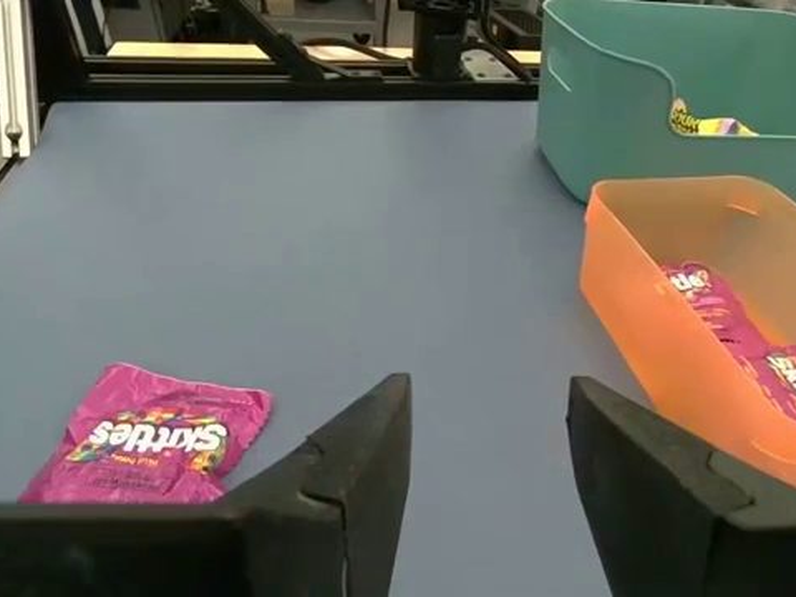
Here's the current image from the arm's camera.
What would it take, sideways and vertically, for the arm to point at the magenta packet @ (x=163, y=431)? Answer in inches. Just the number. Positive means right and up.
[-5.2, -3.1]
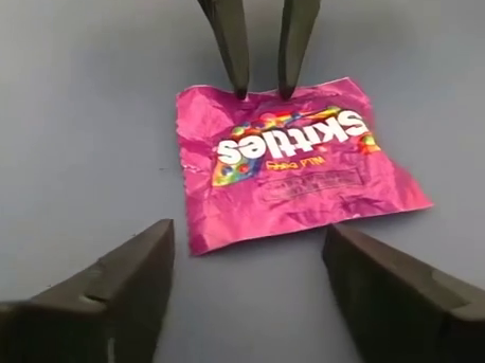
What would it take, sideways and vertically, for the arm to point at the magenta-pink candy packet @ (x=289, y=171)? Answer in inches. Just the number. Positive means right and up.
[0.4, 0.7]
